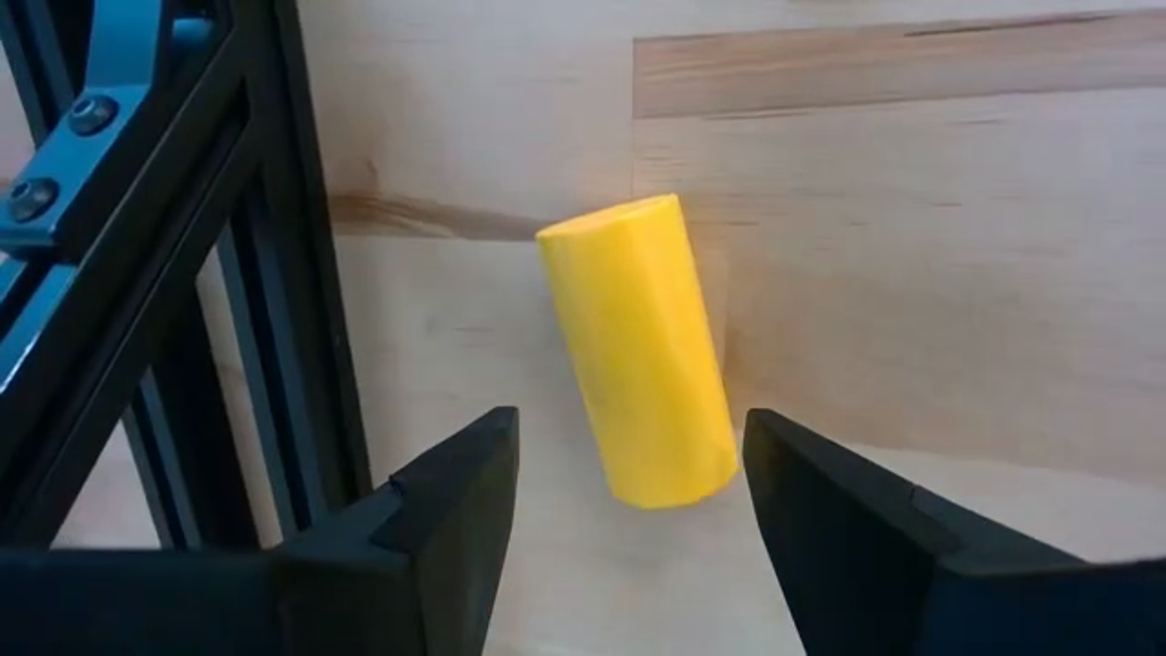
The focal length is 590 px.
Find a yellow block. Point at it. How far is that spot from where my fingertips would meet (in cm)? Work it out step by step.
Where the fingertips would meet: at (641, 436), depth ~ 11.0 cm
Yellow block: at (616, 252), depth ~ 11.1 cm
Forward = object depth - fingertip depth = 11.1 - 11.0 = 0.1 cm
Right of the fingertips ~ -0.5 cm
Down from the fingertips ~ -3.4 cm
Distance = sqrt(forward**2 + right**2 + down**2) = sqrt(0.1**2 + (-0.5)**2 + (-3.4)**2) = 3.4 cm
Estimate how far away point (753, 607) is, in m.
0.159
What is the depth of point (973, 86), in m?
0.107
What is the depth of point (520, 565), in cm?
17.9
